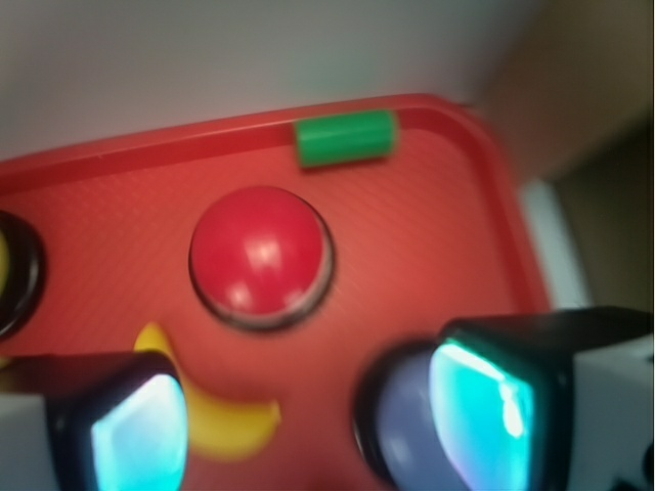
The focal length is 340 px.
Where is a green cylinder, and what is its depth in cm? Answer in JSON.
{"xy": [344, 138], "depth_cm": 20.3}
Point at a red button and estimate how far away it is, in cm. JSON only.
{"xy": [260, 254], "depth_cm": 17.4}
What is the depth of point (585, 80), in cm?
15.6
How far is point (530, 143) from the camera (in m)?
0.204
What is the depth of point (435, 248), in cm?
21.6
